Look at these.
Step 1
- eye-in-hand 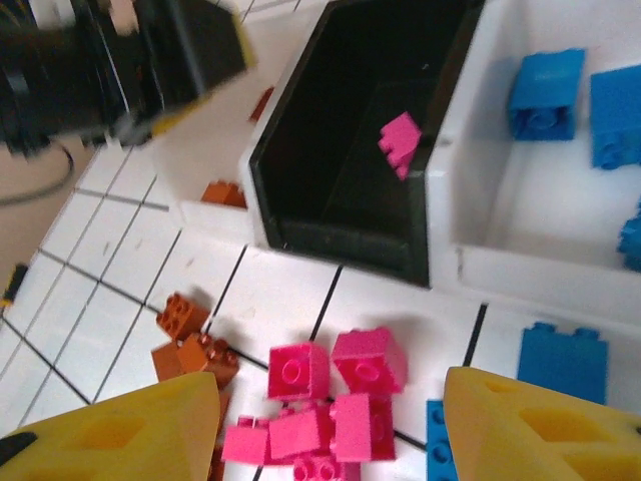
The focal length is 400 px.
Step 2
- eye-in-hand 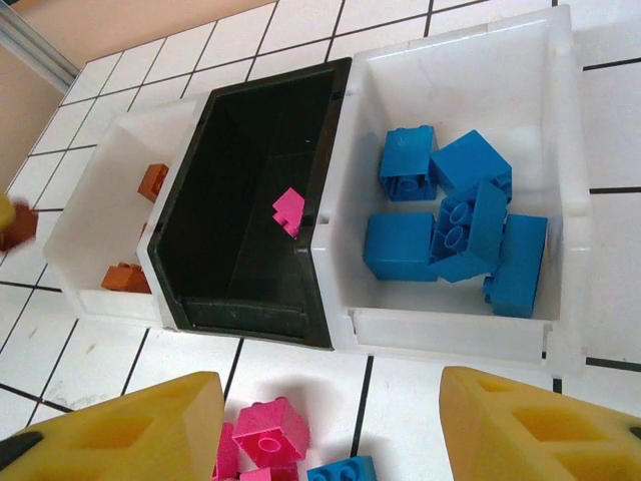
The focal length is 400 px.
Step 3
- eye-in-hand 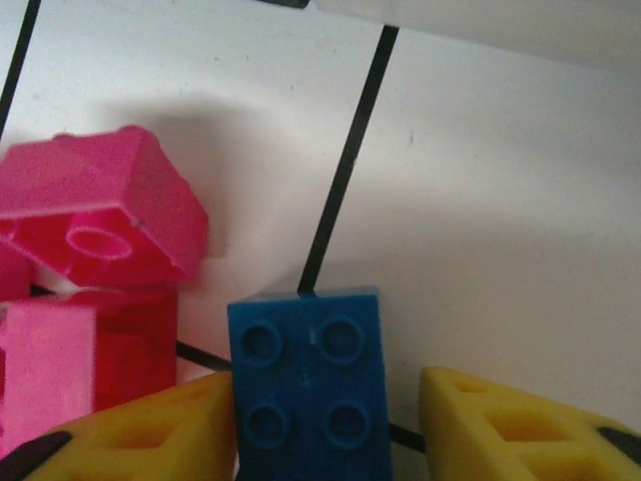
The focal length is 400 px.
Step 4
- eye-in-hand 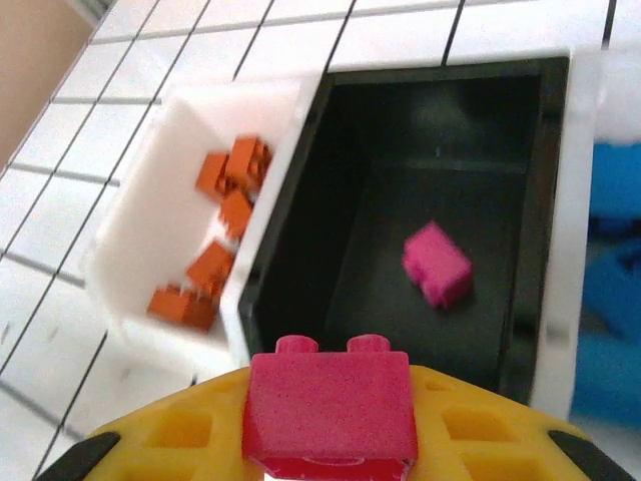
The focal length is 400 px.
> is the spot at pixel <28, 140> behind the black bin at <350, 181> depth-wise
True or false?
true
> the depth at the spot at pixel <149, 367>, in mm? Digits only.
284
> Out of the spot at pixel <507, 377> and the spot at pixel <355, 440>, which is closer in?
spot at pixel <355, 440>
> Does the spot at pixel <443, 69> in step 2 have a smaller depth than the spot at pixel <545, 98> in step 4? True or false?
false
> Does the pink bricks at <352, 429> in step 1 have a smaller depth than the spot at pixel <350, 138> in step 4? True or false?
true
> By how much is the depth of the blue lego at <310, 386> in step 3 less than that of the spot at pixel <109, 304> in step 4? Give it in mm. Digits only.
173
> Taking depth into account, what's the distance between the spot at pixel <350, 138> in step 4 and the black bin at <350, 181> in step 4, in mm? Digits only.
26
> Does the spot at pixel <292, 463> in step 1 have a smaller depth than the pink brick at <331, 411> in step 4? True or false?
false
